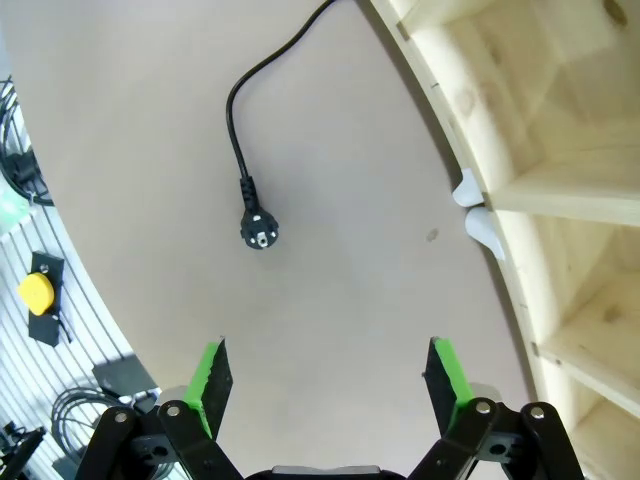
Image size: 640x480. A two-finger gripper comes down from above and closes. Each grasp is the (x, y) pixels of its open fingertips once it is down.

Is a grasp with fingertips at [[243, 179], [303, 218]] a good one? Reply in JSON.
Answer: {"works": false, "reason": "slips"}

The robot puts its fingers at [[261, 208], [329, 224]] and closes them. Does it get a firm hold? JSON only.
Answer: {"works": false, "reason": "finger_hits_object"}

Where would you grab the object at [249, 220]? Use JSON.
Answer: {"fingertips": [[225, 209], [294, 223]]}

